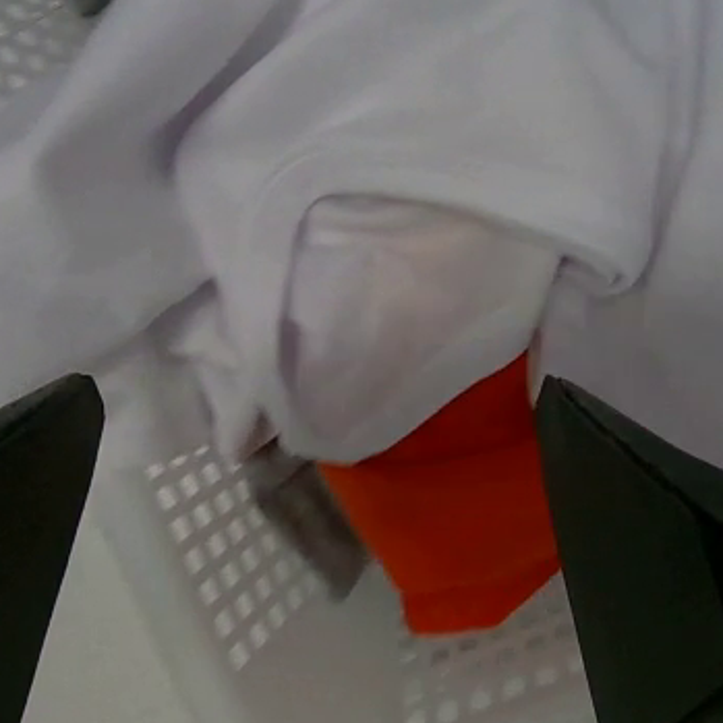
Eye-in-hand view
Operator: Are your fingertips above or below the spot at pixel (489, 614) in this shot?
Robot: above
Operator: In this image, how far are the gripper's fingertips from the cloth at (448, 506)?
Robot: 9.7 cm
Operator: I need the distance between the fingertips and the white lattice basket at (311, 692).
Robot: 14.7 cm
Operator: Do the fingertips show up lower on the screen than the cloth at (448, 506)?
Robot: no
